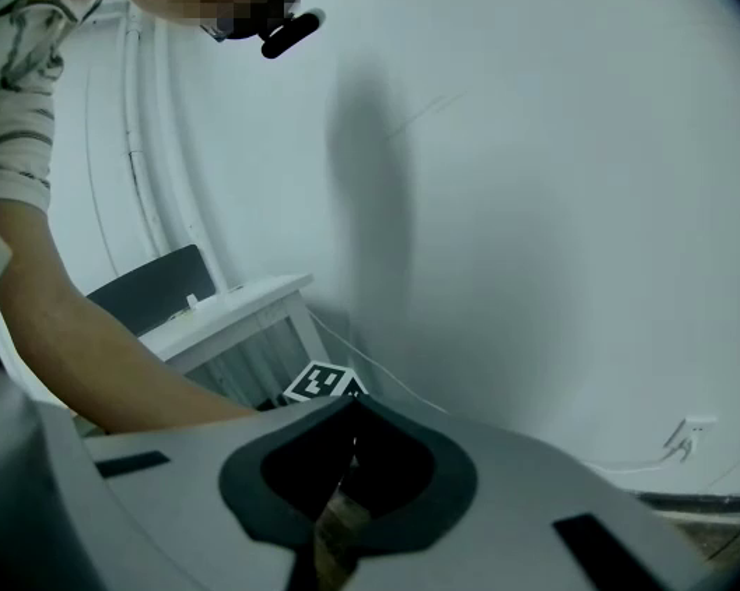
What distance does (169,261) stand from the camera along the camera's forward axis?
65.1cm

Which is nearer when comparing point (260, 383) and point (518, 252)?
point (518, 252)

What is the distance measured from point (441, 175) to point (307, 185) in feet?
1.200

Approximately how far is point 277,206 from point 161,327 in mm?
634

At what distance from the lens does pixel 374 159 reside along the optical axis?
1.216 ft

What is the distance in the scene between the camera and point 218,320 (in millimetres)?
357

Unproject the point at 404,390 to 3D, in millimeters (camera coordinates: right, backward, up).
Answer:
(117, -660, -312)

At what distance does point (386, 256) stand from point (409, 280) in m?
0.072

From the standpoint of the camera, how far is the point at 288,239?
68.7cm

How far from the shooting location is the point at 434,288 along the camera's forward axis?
0.424m

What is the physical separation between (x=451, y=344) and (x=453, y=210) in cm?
28.7

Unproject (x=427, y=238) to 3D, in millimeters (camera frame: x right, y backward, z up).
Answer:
(107, -382, 106)

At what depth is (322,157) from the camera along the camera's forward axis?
444 mm

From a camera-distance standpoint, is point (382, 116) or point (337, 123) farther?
point (337, 123)

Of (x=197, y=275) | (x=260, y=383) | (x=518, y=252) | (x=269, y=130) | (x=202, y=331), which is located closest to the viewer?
(x=518, y=252)

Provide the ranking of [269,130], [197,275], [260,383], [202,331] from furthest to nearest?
[260,383] > [197,275] > [269,130] > [202,331]

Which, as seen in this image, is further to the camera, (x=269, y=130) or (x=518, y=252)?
(x=269, y=130)

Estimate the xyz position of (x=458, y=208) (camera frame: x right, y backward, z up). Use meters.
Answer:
(0.144, -0.321, 0.141)

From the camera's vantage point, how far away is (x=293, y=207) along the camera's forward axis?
1.959 ft

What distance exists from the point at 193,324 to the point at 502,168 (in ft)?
2.149

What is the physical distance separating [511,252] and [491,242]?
34 mm

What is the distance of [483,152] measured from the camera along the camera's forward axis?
25.4 cm

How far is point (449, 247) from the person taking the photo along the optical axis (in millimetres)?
363
